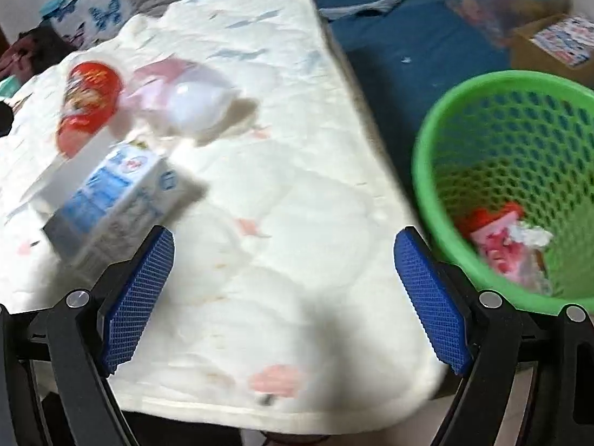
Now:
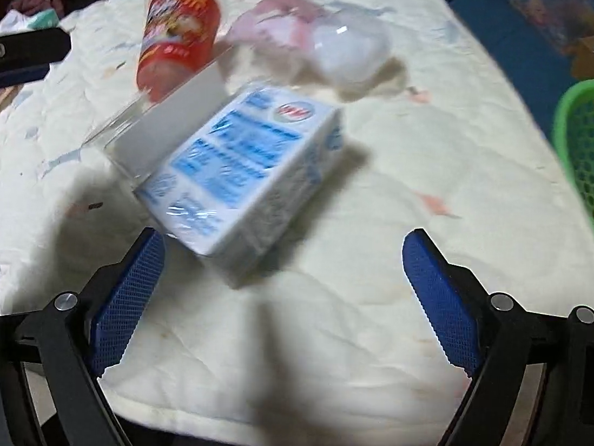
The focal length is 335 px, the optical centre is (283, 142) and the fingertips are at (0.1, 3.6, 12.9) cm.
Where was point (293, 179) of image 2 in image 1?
[129, 214]
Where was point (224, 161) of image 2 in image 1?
[88, 204]
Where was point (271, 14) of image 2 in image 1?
[149, 80]
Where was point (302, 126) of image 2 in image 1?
[135, 175]
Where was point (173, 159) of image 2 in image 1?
[63, 206]
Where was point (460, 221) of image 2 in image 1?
[269, 240]
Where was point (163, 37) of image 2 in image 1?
[70, 111]
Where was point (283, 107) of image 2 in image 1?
[128, 162]
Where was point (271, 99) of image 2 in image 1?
[125, 155]
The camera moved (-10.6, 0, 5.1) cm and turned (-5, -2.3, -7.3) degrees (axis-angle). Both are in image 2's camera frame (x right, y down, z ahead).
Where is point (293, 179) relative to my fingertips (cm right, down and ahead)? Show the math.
Match in image 1: (129, 214)
Lens distortion: too large to triangulate
Depth by eye ≈ 16.3 cm
Right of the camera = (x − centre x) × depth ÷ focal length = (293 − 283) × 16.3 ÷ 335 = 0.5 cm
Down from the camera = (y − centre y) × depth ÷ focal length = (179 − 142) × 16.3 ÷ 335 = 1.8 cm
Offset = (right, down, depth) − fingertips = (0.5, 1.8, 16.3) − (0.1, 3.6, 12.9) = (0.4, -1.8, 3.4) cm
Would closing now pinch that exact spot? no
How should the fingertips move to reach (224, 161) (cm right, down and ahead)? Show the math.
Match in image 1: (88, 204)
Lens distortion: too large to triangulate
Depth by eye ≈ 16.6 cm
Right of the camera = (x − centre x) × depth ÷ focal length = (224 − 283) × 16.6 ÷ 335 = -2.9 cm
Down from the camera = (y − centre y) × depth ÷ focal length = (161 − 142) × 16.6 ÷ 335 = 0.9 cm
Offset = (right, down, depth) − fingertips = (-2.9, 0.9, 16.6) − (0.1, 3.6, 12.9) = (-3.0, -2.7, 3.7) cm
Would closing now pinch that exact spot? no
